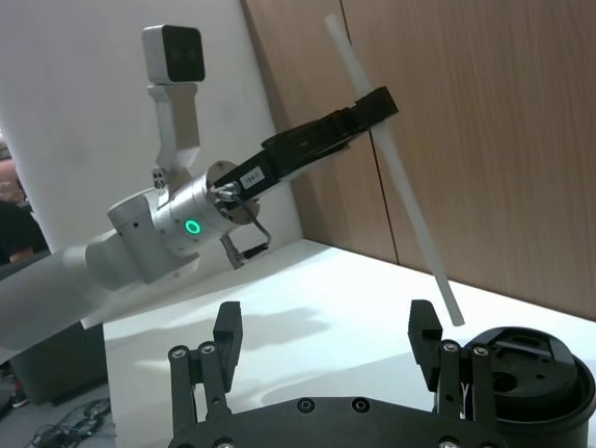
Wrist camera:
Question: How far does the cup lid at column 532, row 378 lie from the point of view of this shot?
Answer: About 25.2 cm.

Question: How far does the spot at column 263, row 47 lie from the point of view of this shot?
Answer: About 88.9 cm.

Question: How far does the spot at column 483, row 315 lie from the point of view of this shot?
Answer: About 51.9 cm.

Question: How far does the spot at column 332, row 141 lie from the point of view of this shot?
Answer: About 25.1 cm.

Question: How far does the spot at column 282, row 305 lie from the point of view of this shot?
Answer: About 69.9 cm.

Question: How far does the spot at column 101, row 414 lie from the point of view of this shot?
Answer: About 165.6 cm.

